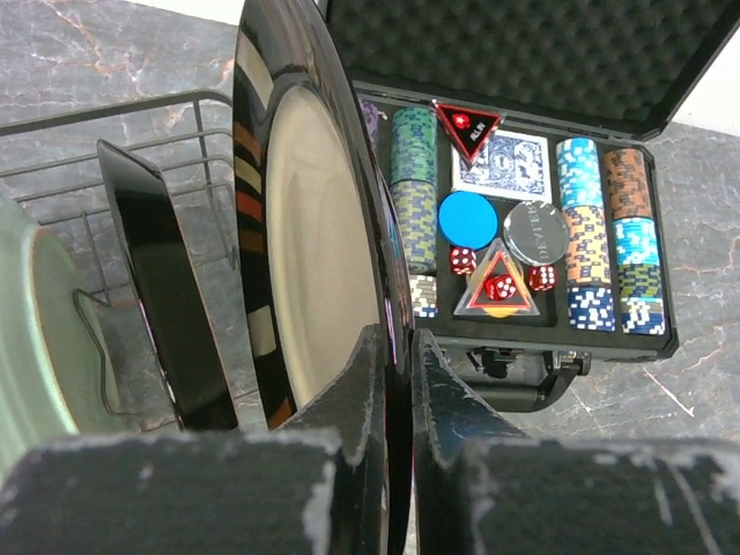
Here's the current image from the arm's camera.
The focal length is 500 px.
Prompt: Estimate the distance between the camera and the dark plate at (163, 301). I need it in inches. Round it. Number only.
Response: 8

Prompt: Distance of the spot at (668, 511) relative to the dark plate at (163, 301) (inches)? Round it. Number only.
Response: 8

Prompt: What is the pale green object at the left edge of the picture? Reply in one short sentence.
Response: It is a pale green, rounded dish.

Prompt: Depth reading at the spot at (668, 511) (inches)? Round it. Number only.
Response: 1

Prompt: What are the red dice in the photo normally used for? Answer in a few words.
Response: Rolling random numbers in games

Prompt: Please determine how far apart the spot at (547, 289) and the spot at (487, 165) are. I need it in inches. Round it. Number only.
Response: 5

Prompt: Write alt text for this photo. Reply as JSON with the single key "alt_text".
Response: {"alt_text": "A gripper holds a dark-rimmed plate with a pale center above a wire rack, beside an open black case of poker chips, cards and dice on a gray marbled surface."}

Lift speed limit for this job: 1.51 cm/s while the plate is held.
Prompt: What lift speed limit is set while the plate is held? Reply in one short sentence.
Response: The lift speed limit is 1.51 cm/s.

